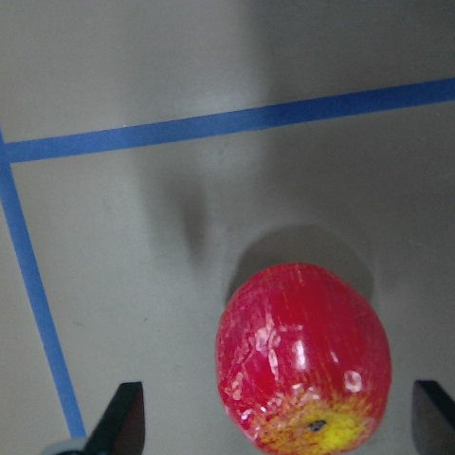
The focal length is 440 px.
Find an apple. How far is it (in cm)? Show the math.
Position in the image: (303, 357)
Opposite edges: (215, 358), (390, 358)
Span in pixels = 390 - 215 = 175 px
Physical span: about 7.4 cm
Distance = focal length * physical span / span in pixels = 440 * 7.4 / 175 = 18.6 cm
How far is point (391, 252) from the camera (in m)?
0.218
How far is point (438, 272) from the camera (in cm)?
21.9
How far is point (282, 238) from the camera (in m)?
0.219
